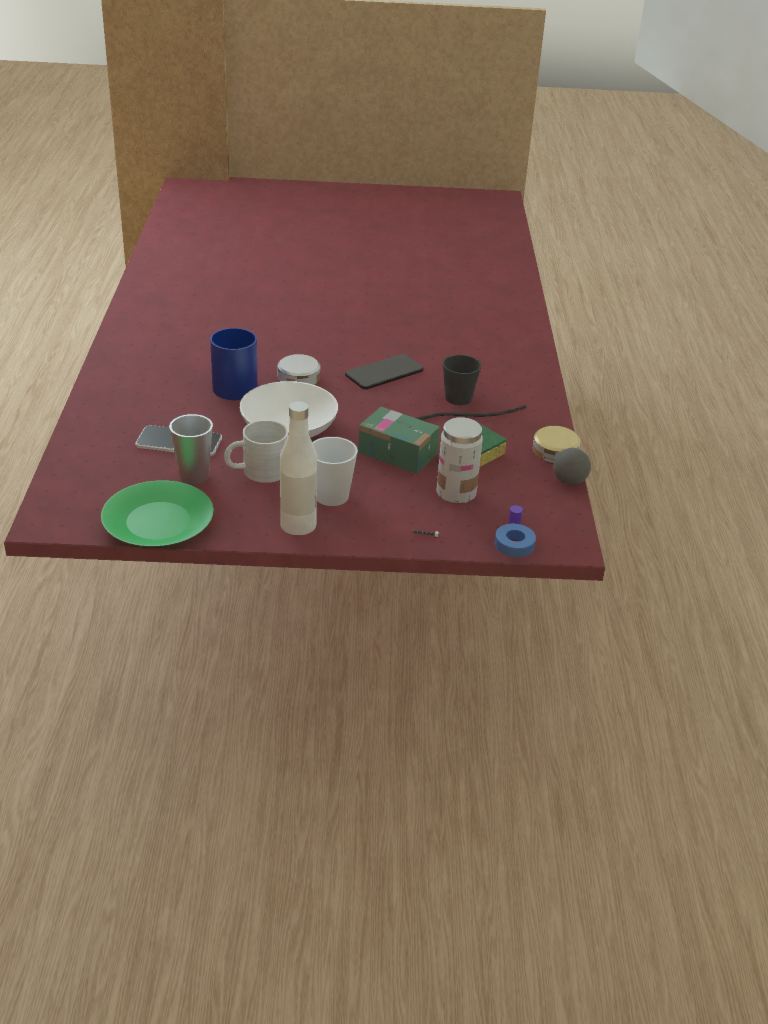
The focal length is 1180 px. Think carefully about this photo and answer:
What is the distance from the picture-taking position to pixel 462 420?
2.004 m

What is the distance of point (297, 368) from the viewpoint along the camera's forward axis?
233.1cm

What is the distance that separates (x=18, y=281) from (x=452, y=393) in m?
2.278

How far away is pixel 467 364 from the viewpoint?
2323 mm

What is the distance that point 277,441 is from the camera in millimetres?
2031

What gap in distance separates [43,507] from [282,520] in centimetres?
40.7

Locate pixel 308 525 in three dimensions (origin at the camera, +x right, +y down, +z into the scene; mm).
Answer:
(-125, 22, 1948)

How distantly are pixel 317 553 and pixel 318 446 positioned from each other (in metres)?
0.207

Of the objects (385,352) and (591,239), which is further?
(591,239)

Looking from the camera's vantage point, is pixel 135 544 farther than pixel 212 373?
No

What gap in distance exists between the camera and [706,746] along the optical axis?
2.433 meters

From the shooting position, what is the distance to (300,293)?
268.0 centimetres

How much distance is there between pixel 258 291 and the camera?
2678 mm

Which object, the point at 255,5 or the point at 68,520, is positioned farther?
the point at 255,5

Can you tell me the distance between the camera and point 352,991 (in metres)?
1.954

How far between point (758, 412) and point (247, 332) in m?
1.869

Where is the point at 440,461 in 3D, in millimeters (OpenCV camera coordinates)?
(97, -87, 2016)

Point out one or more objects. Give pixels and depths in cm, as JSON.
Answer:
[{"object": "mug", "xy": [260, 450], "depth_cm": 203.1}, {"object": "bowl", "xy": [279, 399], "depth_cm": 226.4}]
